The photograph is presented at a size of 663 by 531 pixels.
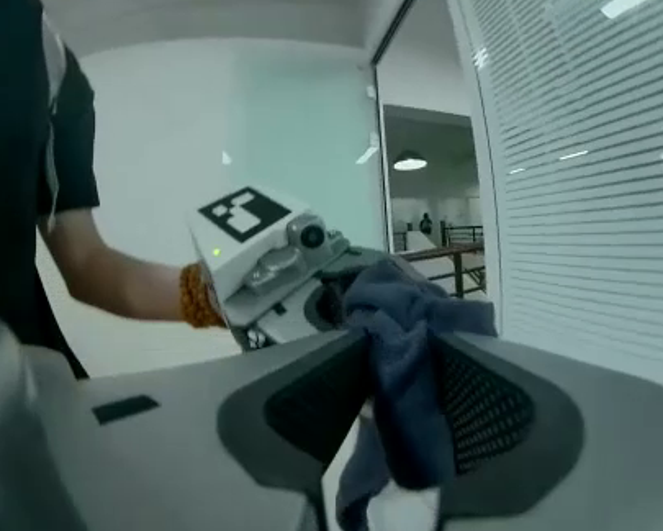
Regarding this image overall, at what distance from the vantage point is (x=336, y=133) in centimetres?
129.7

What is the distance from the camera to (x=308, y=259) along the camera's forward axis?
7.17 inches

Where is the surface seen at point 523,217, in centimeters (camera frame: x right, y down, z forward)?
(44.1, -9.8, 45.5)

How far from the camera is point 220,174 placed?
125.5cm

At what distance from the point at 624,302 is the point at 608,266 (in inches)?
2.94

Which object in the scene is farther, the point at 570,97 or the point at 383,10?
the point at 383,10

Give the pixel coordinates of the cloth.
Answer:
(411,366)

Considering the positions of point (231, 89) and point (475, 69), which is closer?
point (475, 69)

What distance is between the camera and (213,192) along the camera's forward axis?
4.155ft

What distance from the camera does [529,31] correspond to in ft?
0.929

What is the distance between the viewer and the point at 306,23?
1.176m

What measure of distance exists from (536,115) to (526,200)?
8.06 inches

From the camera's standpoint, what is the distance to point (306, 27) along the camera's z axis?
1180 mm

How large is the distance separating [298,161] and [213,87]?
25.97 inches

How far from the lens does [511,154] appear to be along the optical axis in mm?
449

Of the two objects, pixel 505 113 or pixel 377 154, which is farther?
pixel 377 154

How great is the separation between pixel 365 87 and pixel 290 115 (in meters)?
0.501

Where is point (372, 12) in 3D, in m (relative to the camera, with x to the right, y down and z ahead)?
(0.149, -1.557, 1.046)
